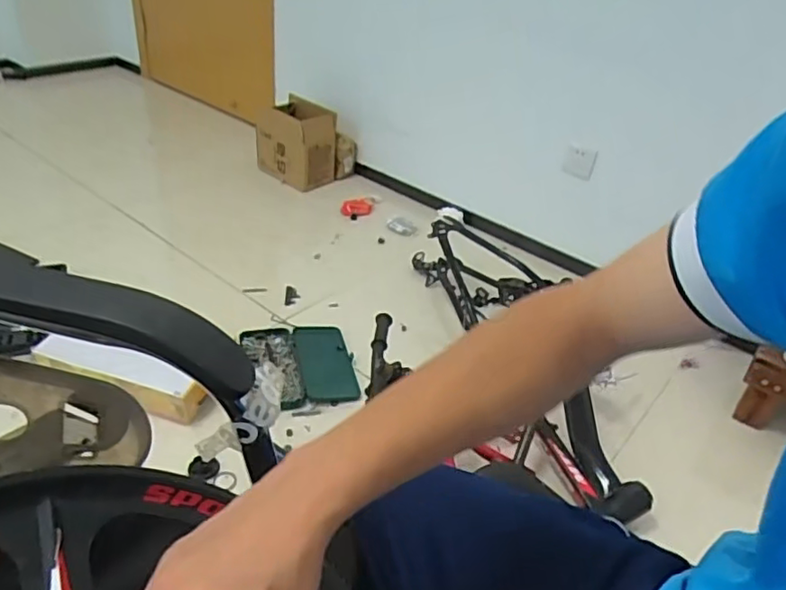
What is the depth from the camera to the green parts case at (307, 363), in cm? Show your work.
Edge pixels: (239, 335), (359, 398)
True span across the line of sight ≈ 30.7 cm
Span in the image = √((359 − 239)² + (398 − 335)²) = 136 px
Focal length ≈ 600 px
Distance = focal length × true span ÷ span in the image = 600 × 30.7 ÷ 136 = 135.4 cm
